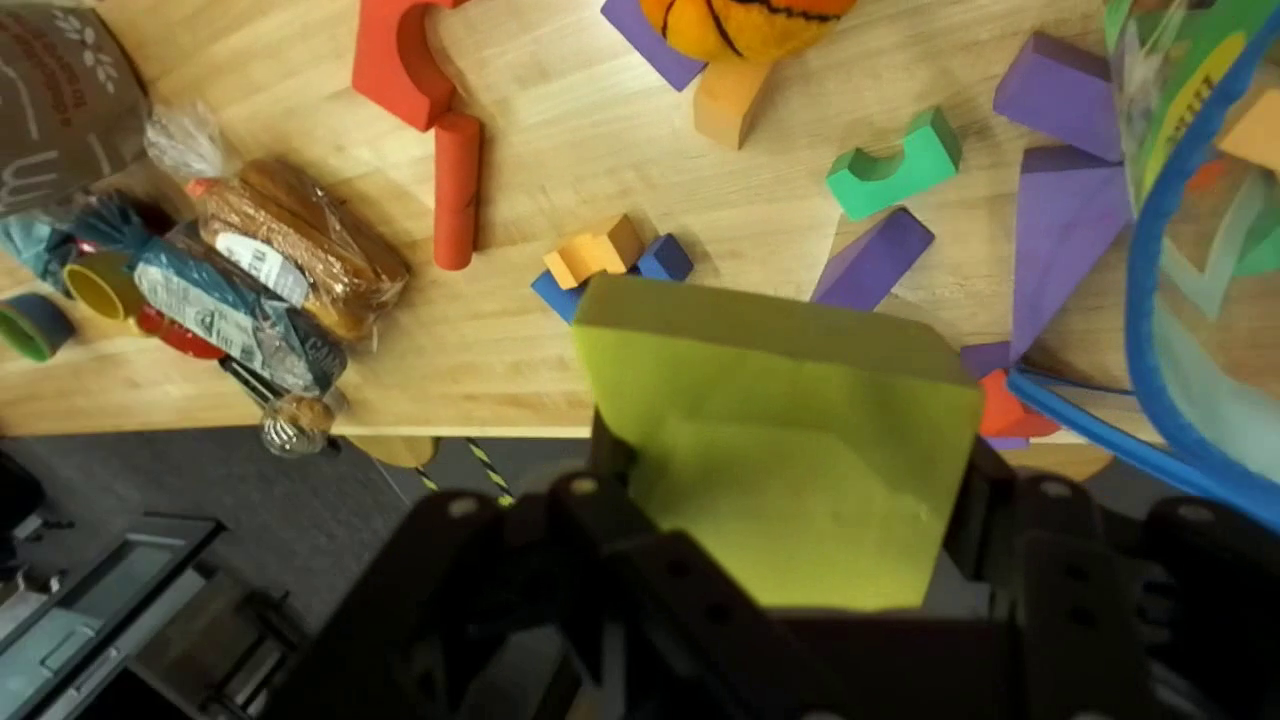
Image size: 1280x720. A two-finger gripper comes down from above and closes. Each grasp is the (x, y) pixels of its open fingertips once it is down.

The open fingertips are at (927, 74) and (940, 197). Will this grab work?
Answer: Yes

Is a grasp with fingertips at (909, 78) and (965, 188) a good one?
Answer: Yes

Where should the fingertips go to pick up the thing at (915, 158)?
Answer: [[829, 163], [970, 145]]

